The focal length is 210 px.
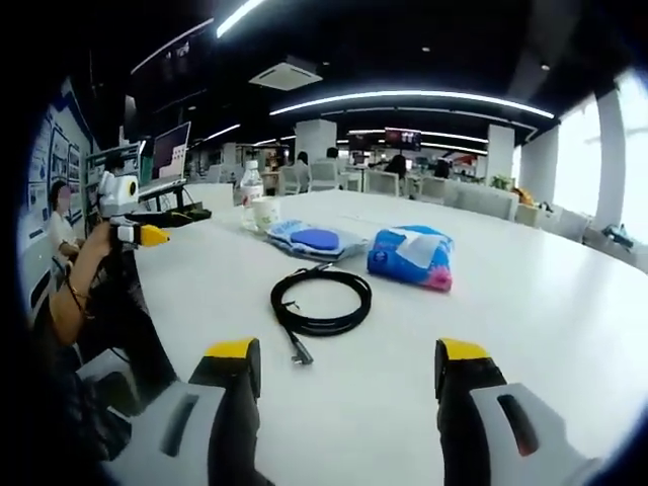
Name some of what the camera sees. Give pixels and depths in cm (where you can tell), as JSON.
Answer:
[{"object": "flat blue pouch", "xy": [316, 241], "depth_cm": 42.1}, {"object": "coiled black cable", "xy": [321, 301]}, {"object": "blue tissue pack", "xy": [410, 255], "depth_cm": 30.8}, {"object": "paper cup", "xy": [264, 215], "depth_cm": 46.9}]

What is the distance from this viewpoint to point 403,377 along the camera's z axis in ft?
0.530

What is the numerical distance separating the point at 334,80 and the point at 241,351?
13.779 feet

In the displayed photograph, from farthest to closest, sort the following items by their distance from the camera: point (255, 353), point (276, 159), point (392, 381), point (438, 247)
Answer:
1. point (276, 159)
2. point (438, 247)
3. point (392, 381)
4. point (255, 353)

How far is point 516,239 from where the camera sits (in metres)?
0.571

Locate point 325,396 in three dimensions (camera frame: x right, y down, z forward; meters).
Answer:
(-0.012, 0.122, 0.144)

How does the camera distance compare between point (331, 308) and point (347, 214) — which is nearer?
point (331, 308)

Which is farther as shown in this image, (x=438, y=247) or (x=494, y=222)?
(x=494, y=222)

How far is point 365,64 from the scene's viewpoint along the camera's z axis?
2.403m

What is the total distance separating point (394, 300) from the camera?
0.912ft

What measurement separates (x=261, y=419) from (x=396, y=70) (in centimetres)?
390.4

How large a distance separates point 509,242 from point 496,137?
4.726 metres

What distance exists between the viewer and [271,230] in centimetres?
46.1

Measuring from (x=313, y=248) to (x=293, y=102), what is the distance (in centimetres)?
476.6

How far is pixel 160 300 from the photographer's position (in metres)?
0.228

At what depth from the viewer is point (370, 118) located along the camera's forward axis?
4694mm

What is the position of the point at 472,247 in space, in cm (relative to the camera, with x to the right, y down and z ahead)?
(33.8, 0.1, 47.6)

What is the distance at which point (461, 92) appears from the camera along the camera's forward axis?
8.622 feet
